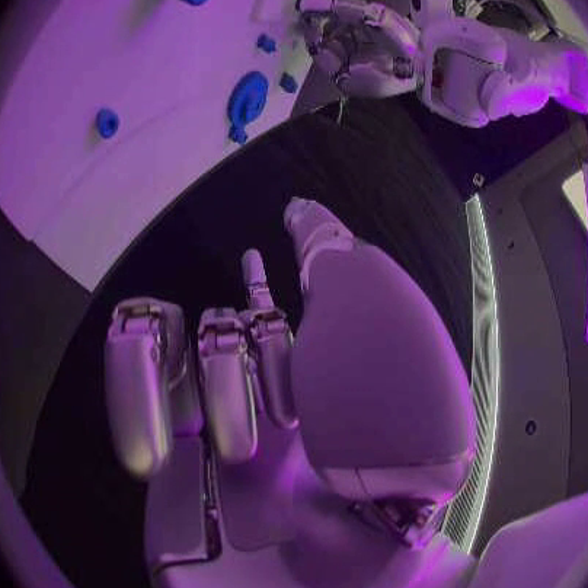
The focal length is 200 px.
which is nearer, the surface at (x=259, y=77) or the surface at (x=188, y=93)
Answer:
the surface at (x=188, y=93)
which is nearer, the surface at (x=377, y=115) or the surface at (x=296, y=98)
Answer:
the surface at (x=296, y=98)
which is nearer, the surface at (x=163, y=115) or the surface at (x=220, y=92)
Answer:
the surface at (x=163, y=115)
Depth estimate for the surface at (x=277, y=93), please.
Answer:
~9.4 in
